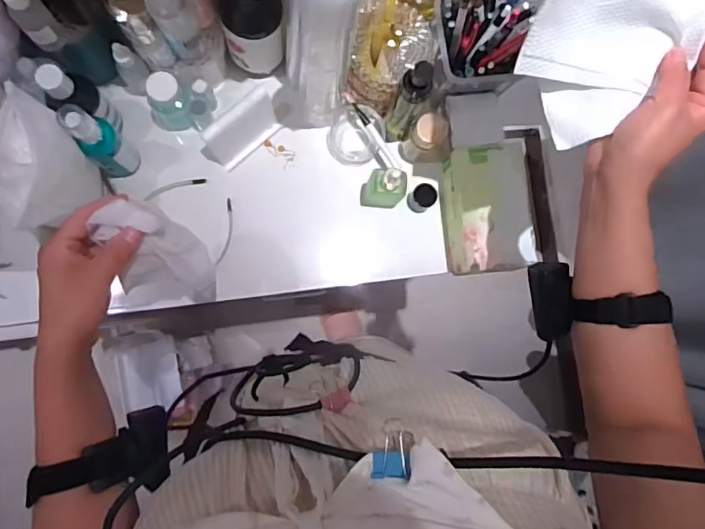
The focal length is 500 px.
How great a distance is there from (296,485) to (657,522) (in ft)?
0.78

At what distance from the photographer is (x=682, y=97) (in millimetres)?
369

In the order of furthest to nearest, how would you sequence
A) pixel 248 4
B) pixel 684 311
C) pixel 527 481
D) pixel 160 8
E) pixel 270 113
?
pixel 684 311 > pixel 270 113 > pixel 248 4 > pixel 160 8 > pixel 527 481

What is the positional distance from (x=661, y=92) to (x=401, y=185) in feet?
1.02

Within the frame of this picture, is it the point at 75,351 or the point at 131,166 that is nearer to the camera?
the point at 75,351

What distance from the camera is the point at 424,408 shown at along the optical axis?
0.32 metres

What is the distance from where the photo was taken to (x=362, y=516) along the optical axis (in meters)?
0.25

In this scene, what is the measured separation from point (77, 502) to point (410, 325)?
1164mm

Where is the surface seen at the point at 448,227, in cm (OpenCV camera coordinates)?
(13.3, -5.1, 69.0)

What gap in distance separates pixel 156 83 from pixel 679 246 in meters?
1.00

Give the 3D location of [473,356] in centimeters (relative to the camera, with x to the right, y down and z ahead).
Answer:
(34.2, 25.9, 140.4)

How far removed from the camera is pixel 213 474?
0.31 meters

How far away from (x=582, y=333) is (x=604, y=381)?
0.04 metres

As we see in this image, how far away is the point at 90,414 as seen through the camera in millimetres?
413

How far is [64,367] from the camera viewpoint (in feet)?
1.30

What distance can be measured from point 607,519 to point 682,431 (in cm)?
9.3

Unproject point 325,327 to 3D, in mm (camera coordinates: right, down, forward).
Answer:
(-77, 181, 1440)

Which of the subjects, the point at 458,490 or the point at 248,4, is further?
the point at 248,4

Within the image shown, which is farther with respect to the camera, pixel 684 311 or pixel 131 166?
pixel 684 311

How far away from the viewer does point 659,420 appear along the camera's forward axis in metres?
0.38

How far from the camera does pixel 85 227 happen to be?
43.3 centimetres

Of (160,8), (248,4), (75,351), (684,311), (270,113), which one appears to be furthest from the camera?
(684,311)

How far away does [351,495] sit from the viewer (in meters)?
0.26
